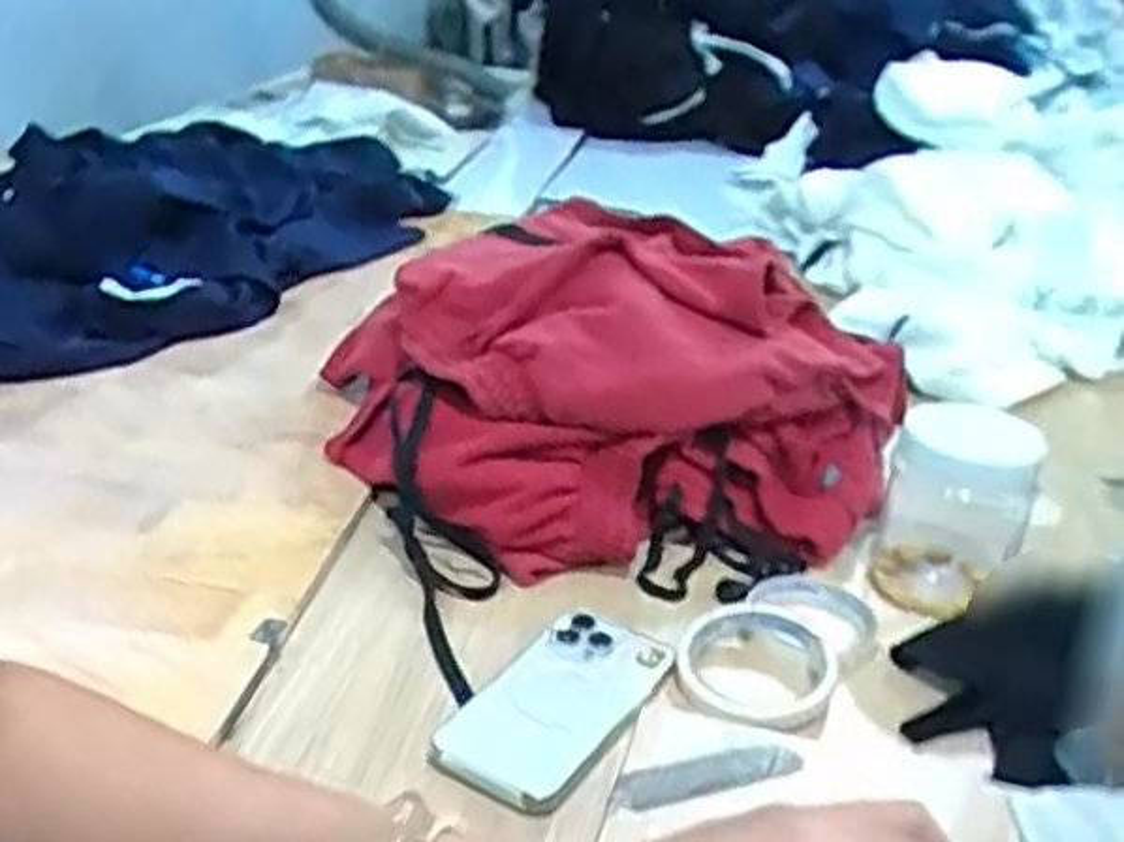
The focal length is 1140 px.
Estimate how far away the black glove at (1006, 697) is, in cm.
66.6
